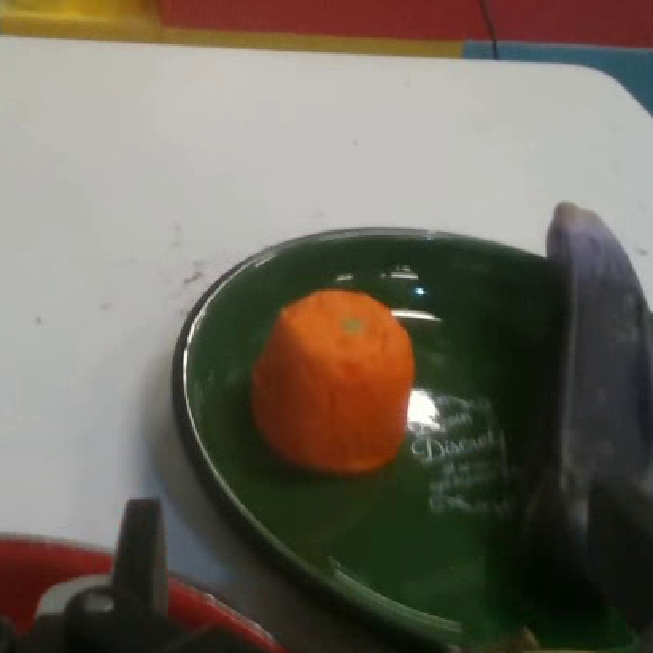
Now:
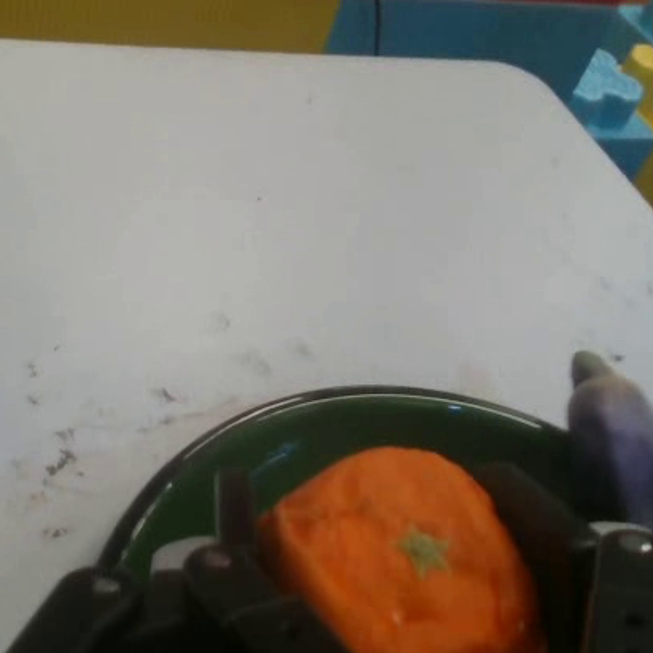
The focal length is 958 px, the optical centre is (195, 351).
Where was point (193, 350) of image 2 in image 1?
[294, 226]
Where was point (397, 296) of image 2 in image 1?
[460, 206]
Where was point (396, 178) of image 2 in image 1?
[472, 135]
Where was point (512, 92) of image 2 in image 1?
[586, 85]
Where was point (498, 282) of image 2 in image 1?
[548, 202]
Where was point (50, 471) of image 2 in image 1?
[185, 281]
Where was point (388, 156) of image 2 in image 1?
[468, 122]
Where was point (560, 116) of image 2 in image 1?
[626, 102]
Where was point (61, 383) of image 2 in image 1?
[197, 237]
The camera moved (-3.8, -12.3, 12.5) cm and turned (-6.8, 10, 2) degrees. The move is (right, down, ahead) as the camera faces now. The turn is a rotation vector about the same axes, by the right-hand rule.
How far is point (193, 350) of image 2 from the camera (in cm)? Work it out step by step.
In image 1: (294, 226)
Lens distortion: small
Corrected for the turn = (294, 226) rotated by (6.8, -10, -2) degrees = (120, 108)
Parallax in y = 108 - 350 = -242 px
Pixels from centre = 108 - 351 = -243 px
Depth = (focal length · move down - pixels from centre · move ahead) / parallax = (958 · (-12.3) - (-243) · 12.5) / (-242) = (-11783.4 - (-3037.5)) / (-242) = -8745.9 / (-242) = 36.1 cm
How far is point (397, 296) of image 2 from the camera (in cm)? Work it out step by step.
In image 1: (460, 206)
Lens distortion: small
Corrected for the turn = (460, 206) rotated by (6.8, -10, -2) degrees = (284, 87)
Parallax in y = 87 - 296 = -209 px
Pixels from centre = 87 - 351 = -264 px
Depth = (focal length · move down - pixels from centre · move ahead) / parallax = (958 · (-12.3) - (-264) · 12.5) / (-209) = (-11783.4 - (-3300)) / (-209) = -8483.4 / (-209) = 40.6 cm
